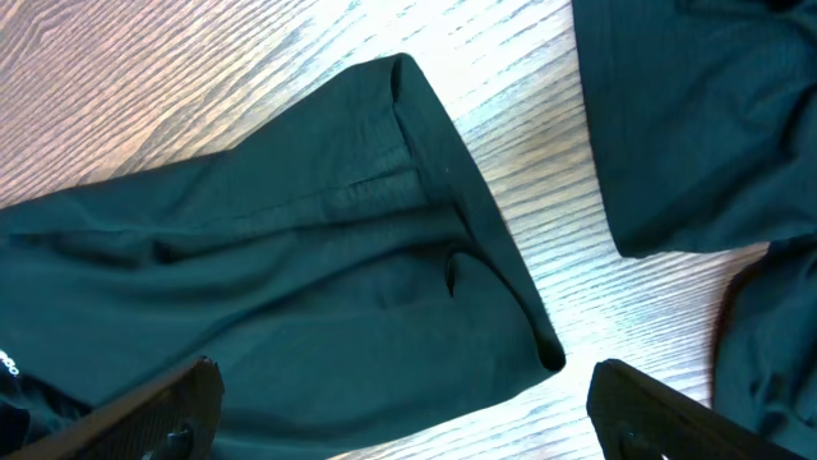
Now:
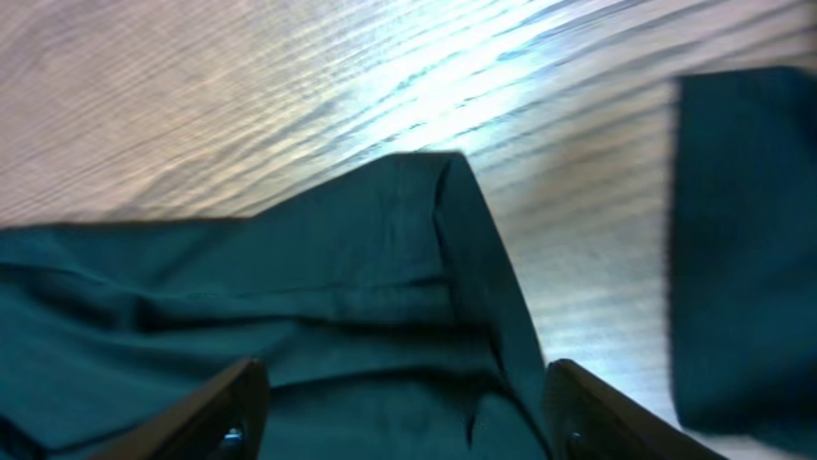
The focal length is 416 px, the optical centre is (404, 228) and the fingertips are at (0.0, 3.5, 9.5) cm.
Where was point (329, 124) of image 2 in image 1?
[298, 51]
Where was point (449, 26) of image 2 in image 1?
out of view
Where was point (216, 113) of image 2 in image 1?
[200, 58]
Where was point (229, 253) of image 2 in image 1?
[228, 180]
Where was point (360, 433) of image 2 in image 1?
[362, 314]
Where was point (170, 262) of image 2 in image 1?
[178, 199]
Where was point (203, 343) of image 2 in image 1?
[218, 266]
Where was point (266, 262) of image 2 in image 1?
[260, 182]
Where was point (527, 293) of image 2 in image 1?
[481, 165]
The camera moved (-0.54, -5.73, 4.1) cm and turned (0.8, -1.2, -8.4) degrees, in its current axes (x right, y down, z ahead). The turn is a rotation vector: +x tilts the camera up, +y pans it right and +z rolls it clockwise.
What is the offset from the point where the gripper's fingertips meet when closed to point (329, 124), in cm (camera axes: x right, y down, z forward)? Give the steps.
Match in image 1: (298, 51)
Lens distortion: small
With the camera's turn undone = (298, 51) rotated by (-0.8, 1.2, 8.4) degrees = (334, 46)
Parallax in y = 46 − 124 = -78 px
Pixels from centre = 46 − 228 = -182 px
Depth = (focal length × move down − pixels from centre × move ahead) / parallax = (416 × (-5.73) − (-182) × 4.1) / (-78) = (-2383.68 − (-746.2)) / (-78) = -1637.48 / (-78) = 21.0 cm
Right of the camera = (x − centre x) × depth / focal length = (329 − 404) × 21.0 / 416 = -3.8 cm
Down from the camera = (y − centre y) × depth / focal length = (124 − 228) × 21.0 / 416 = -5.2 cm
Offset = (right, down, depth) − fingertips = (-3.8, -5.2, 21.0) − (0.0, 3.5, 9.5) = (-3.8, -8.7, 11.5) cm
Between the fingers? no
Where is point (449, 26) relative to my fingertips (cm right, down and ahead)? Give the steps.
Match in image 1: out of view, so can't triangulate
Depth ≈ 17.3 cm
Right of the camera = (x − centre x) × depth / focal length = (449 − 404) × 17.3 / 416 = 1.9 cm
Down from the camera = (y − centre y) × depth / focal length = (26 − 228) × 17.3 / 416 = -8.4 cm
Offset = (right, down, depth) − fingertips = (1.9, -8.4, 17.3) − (0.0, 3.5, 9.5) = (1.9, -11.9, 7.8) cm
Between the fingers? no
